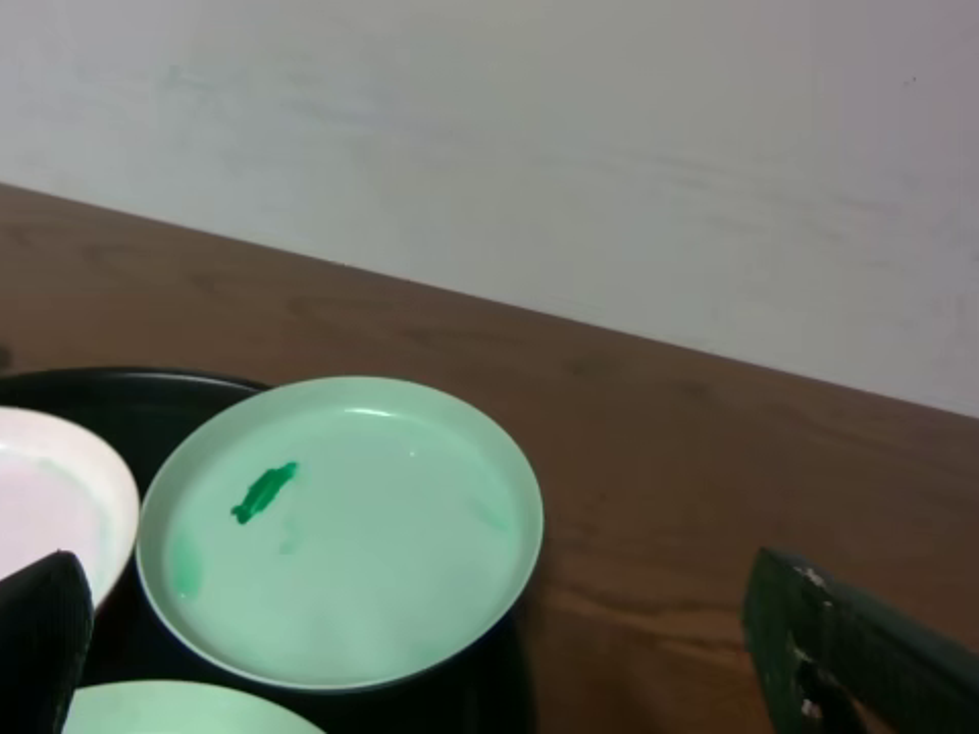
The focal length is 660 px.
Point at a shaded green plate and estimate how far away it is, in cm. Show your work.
Pixel: (339, 527)
Edge pixels: (139, 533), (541, 533)
Apparent span = 541 - 139 = 402 px
Actual span ≈ 18.4 cm
Distance = focal length * actual span / apparent span = 660 * 18.4 / 402 = 30.2 cm
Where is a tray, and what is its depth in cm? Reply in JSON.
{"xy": [139, 406], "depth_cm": 39.1}
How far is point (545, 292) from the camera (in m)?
0.585
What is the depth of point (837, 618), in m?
0.075
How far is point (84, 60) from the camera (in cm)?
61.4
